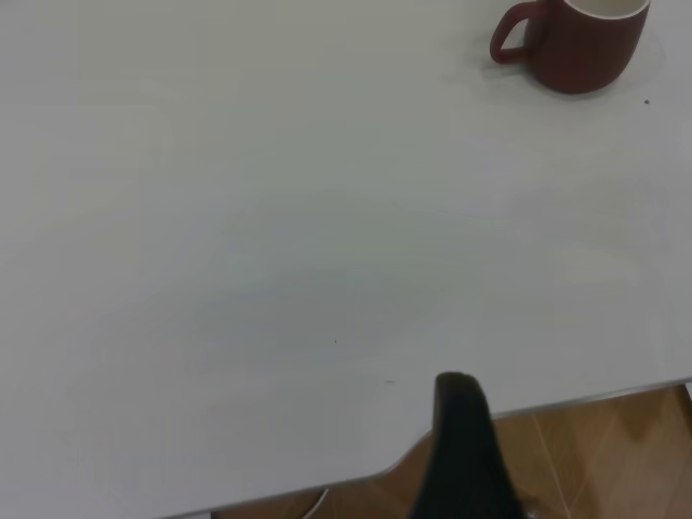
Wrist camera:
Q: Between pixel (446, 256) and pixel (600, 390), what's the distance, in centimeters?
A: 15 centimeters
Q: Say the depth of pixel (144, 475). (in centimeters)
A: 46 centimeters
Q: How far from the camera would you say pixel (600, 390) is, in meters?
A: 0.48 meters
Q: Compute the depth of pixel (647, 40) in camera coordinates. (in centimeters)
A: 62 centimeters
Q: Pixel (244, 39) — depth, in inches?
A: 24 inches
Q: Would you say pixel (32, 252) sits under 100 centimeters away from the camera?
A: yes
